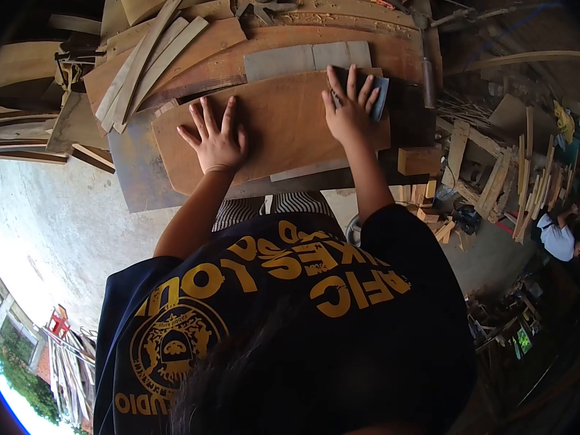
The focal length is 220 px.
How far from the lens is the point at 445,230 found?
161.2 cm

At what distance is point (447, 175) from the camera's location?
130.4 cm

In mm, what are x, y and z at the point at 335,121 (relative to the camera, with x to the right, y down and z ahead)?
(86, -181, 388)

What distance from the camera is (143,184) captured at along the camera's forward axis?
499mm

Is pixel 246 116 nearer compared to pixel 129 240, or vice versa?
pixel 246 116

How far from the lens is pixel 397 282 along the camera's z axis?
0.738 feet

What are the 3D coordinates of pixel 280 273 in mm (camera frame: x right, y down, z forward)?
(-9, 50, 195)

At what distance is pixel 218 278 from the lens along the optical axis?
0.572ft

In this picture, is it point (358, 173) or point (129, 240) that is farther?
point (129, 240)

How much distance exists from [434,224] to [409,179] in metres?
1.206

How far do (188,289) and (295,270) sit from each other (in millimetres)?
97

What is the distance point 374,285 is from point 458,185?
1508 millimetres

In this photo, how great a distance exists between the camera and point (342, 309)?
0.178 m

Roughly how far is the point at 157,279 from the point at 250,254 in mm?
111

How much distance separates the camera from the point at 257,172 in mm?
465

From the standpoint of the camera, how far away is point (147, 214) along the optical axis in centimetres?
134.6

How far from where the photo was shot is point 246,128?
404 mm

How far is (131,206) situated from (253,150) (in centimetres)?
39.9

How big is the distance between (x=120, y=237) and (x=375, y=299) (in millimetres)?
1888

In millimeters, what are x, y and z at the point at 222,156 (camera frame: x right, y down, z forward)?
(-125, -113, 392)
